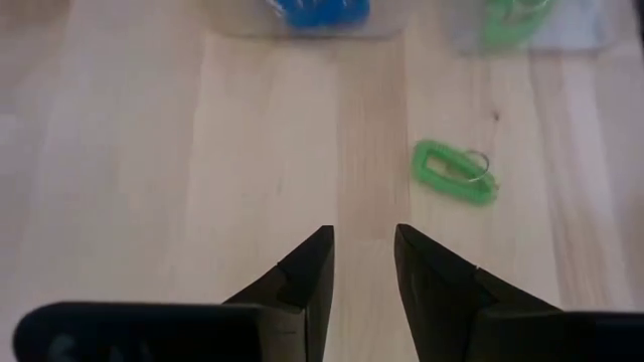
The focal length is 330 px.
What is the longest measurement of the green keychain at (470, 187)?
~0.06 m.
